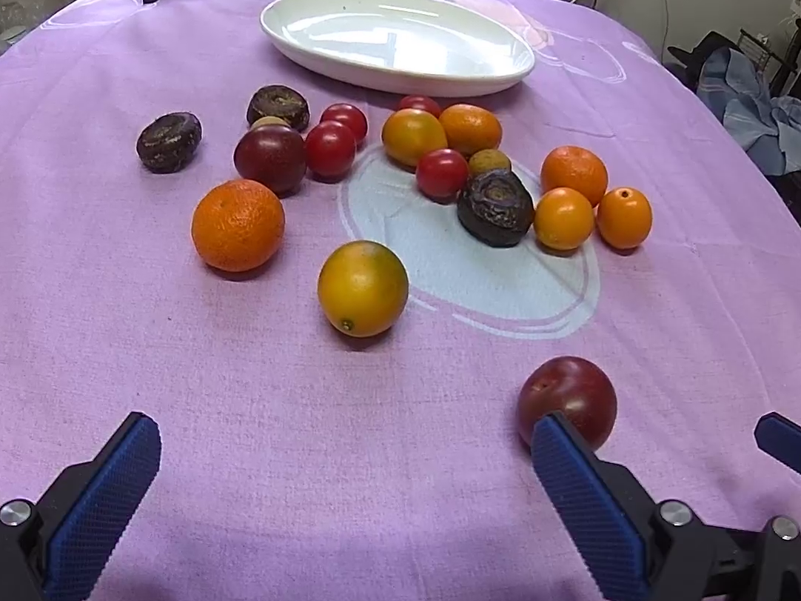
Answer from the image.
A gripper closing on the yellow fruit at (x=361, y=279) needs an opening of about 0.036 meters.
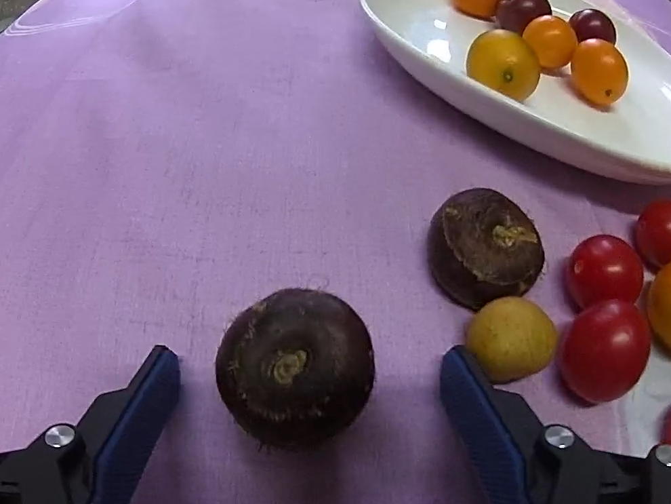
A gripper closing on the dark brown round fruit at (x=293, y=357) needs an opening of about 0.041 meters.
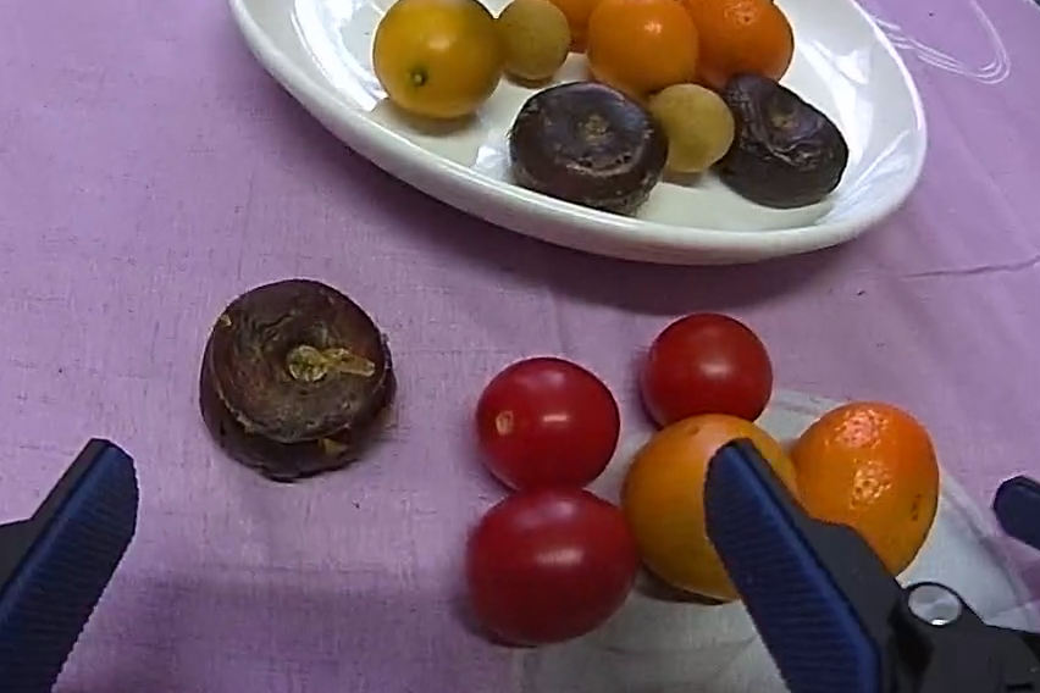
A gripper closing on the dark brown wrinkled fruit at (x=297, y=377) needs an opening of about 0.039 meters.
